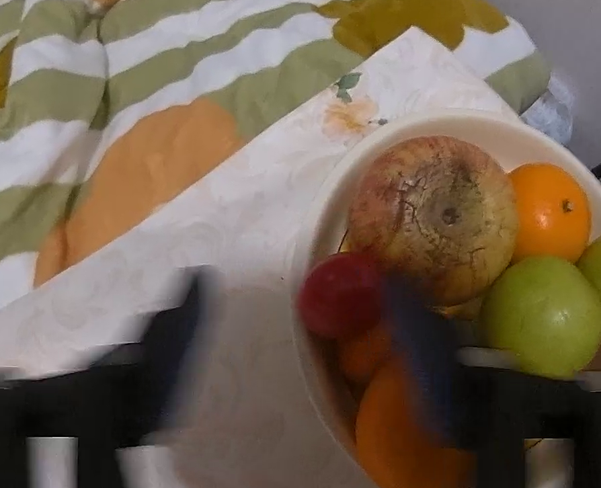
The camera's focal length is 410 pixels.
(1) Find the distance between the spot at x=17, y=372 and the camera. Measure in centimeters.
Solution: The depth is 15.8 centimeters.
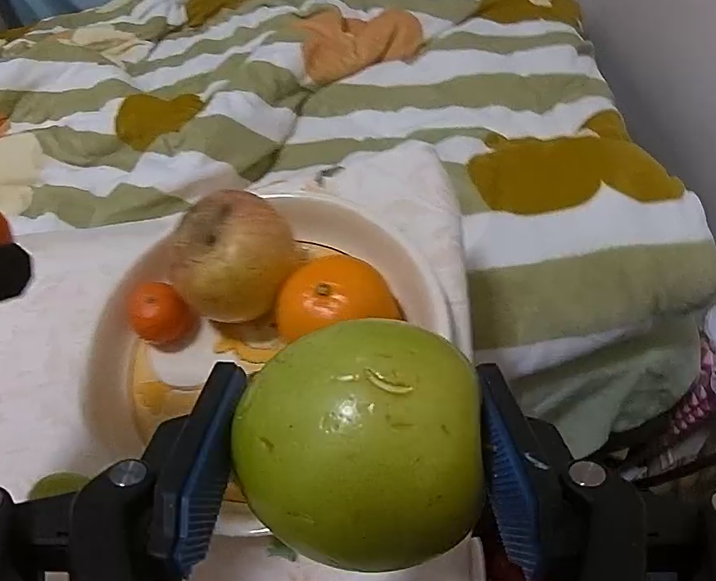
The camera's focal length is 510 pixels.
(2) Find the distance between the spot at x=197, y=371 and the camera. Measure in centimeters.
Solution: The depth is 27.3 centimeters.
